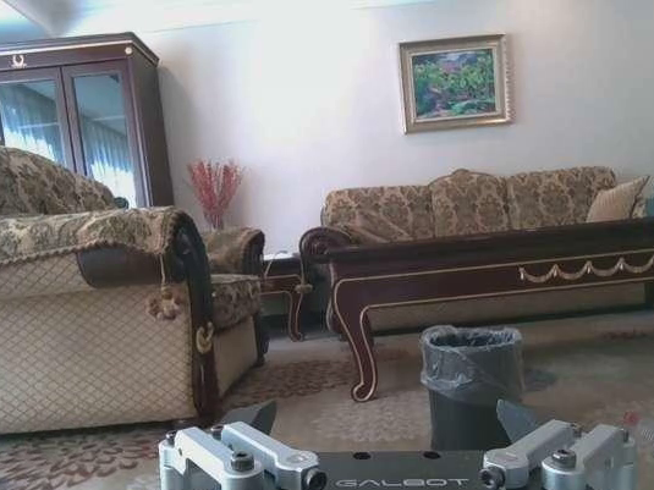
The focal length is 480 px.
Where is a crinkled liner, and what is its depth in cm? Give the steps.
Location: (472, 365)
Opposite edges: (422, 364), (521, 367)
Size in the image = sqrt((521 - 422)^2 + (367 - 364)^2) = 99 px
Real size: about 21.7 cm
Depth = focal length * real size / size in the image = 480 * 21.7 / 99 = 105.2 cm
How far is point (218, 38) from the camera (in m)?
3.529
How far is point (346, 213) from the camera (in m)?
3.322
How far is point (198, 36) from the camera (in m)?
3.528
